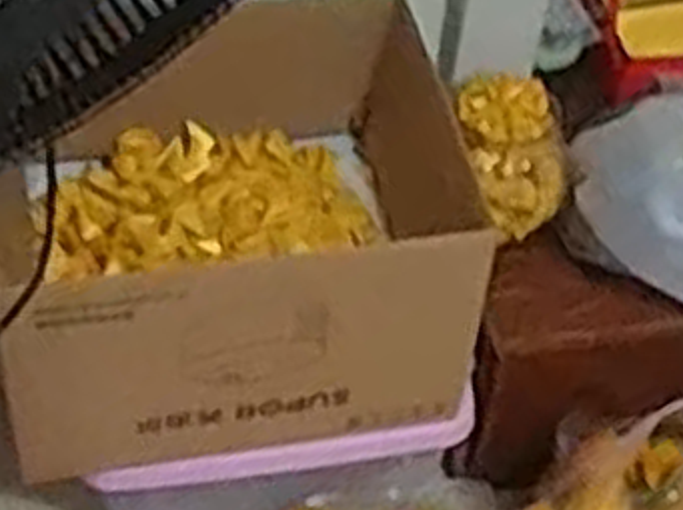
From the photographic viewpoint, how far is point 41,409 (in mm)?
1179

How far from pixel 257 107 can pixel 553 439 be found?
0.448 meters

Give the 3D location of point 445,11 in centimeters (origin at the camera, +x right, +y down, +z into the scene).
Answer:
(10.3, -24.0, 142.1)

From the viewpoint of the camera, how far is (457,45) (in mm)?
1442

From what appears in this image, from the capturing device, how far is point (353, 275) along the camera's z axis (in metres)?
1.162

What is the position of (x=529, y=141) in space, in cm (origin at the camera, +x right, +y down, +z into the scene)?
(18.0, -10.9, 137.2)

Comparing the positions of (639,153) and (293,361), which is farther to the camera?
(639,153)

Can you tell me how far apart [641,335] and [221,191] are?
0.444 metres

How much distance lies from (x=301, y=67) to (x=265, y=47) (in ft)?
0.149

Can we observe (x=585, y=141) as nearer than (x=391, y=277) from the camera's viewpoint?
No

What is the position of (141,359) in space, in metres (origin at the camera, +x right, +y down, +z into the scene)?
(-0.162, 0.084, 1.160)

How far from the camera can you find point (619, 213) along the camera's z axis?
1360 millimetres

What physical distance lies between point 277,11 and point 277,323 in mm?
349

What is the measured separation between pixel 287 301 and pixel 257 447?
0.664 ft

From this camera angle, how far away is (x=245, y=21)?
4.473 ft

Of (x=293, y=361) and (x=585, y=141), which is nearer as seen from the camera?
(x=293, y=361)

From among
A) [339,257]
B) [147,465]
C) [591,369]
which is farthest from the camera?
[591,369]

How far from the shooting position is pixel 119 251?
4.245 feet

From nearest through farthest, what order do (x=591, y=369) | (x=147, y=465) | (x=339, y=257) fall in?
(x=339, y=257)
(x=147, y=465)
(x=591, y=369)

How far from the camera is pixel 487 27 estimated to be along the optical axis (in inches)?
56.83

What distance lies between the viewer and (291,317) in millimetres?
1169

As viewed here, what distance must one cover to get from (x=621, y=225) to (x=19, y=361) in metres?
0.579

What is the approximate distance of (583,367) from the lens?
1418mm
